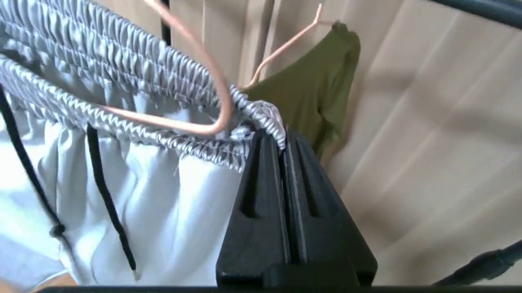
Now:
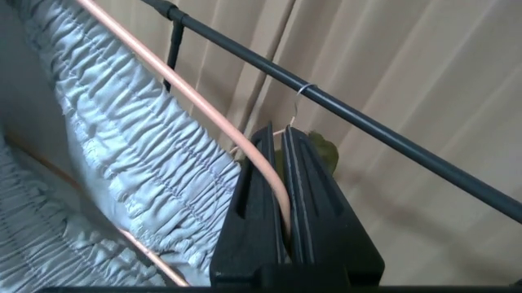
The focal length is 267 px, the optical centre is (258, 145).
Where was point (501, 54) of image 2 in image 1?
out of view
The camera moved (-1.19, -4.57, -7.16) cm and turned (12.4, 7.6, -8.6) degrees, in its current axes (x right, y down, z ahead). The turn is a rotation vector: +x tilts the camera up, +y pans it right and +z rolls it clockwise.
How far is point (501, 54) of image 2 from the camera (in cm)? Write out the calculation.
Match in image 1: out of view, so can't triangulate
Depth ≈ 43.0 cm
